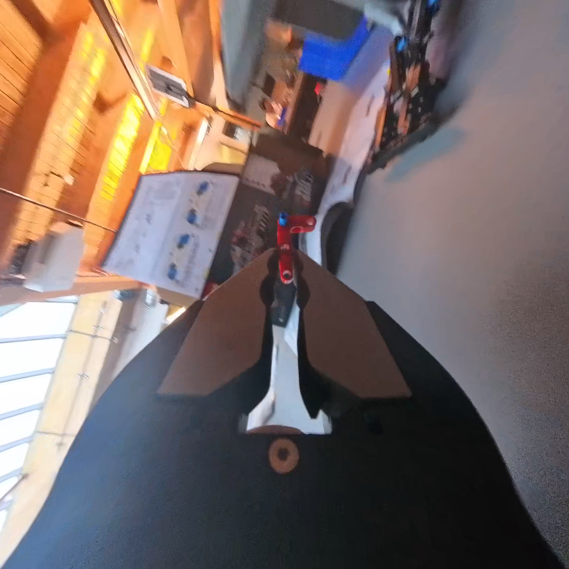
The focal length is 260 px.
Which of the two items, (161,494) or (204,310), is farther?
(204,310)

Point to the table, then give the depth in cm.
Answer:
(477, 268), 11.9 cm

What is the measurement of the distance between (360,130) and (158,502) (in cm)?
39.7

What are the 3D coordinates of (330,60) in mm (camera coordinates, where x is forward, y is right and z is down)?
(527, 96, -475)

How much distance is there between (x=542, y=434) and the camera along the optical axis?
0.083 metres

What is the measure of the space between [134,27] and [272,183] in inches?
226.81

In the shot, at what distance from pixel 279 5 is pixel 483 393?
0.186m

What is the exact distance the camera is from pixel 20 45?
98.25 inches

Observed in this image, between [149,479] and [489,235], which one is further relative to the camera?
[489,235]

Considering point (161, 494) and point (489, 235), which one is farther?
point (489, 235)

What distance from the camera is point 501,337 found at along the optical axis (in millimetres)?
102

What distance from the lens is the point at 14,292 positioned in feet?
8.754

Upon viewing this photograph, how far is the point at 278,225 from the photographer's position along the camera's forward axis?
15.0 cm

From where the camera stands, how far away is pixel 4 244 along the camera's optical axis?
269.4 centimetres

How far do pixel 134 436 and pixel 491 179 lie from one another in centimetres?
17.4

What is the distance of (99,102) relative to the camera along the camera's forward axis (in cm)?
379.8

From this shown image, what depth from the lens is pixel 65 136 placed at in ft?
10.996

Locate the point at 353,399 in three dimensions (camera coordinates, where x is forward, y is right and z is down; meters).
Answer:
(0.064, 0.017, 0.028)
